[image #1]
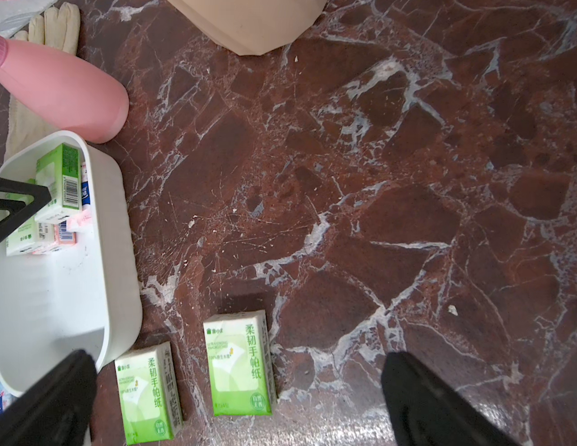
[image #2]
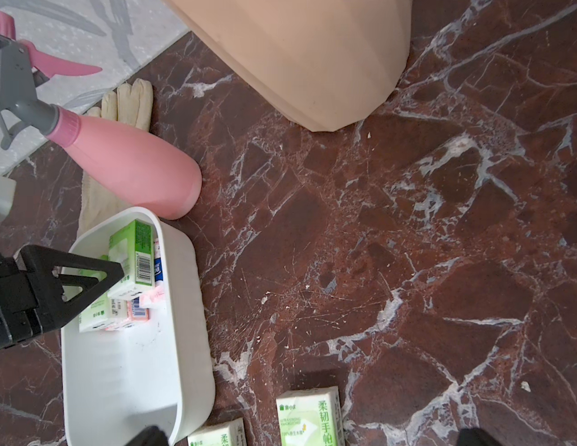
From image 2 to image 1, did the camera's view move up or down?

down

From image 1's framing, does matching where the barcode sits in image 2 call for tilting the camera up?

yes

